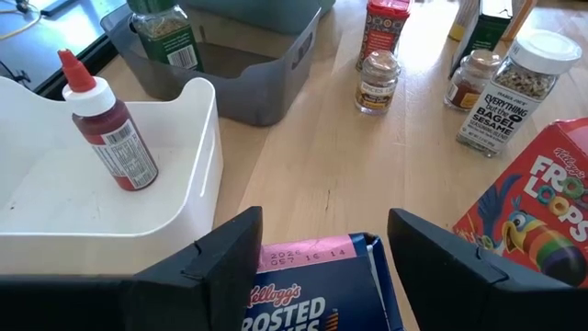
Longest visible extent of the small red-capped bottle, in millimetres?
117 mm
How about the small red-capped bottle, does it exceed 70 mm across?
no
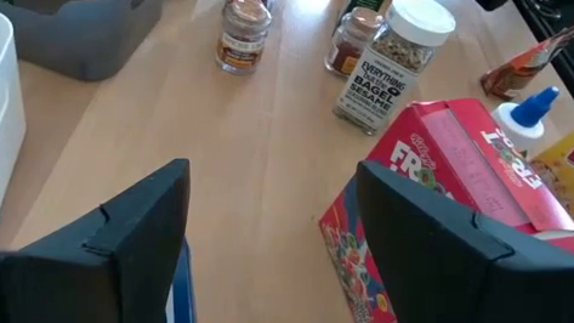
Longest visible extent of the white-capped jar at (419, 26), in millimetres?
110 mm
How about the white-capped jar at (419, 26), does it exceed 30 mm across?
yes
